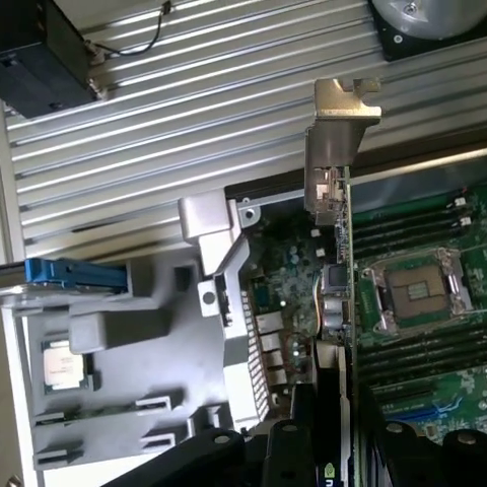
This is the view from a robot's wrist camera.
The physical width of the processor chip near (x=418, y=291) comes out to 5.4 cm.
